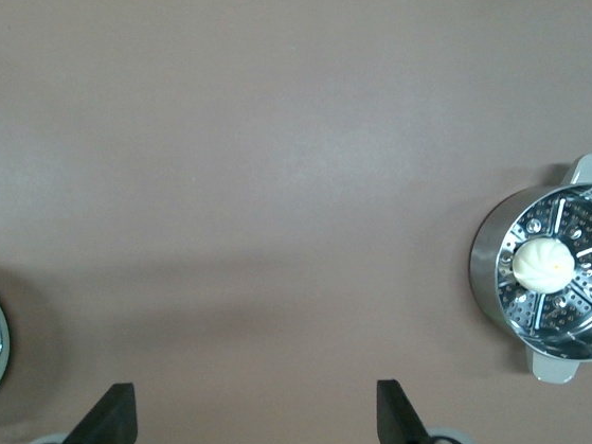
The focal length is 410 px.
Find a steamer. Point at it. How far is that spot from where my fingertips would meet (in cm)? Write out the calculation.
Where the fingertips would meet: pixel (258, 386), depth ≈ 16.4 cm
Steamer: pixel (489, 259), depth ≈ 56.0 cm
Ahead = object depth − fingertip depth = 56.0 − 16.4 = 39.6 cm
Right of the fingertips ≈ 29.1 cm
Down from the fingertips ≈ -2.9 cm
Total distance = √(ahead² + right² + down²) = √(39.6² + 29.1² + (-2.9)²) = 49.2 cm
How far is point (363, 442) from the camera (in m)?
0.632
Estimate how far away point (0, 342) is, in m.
0.574
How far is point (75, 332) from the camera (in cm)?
62.0
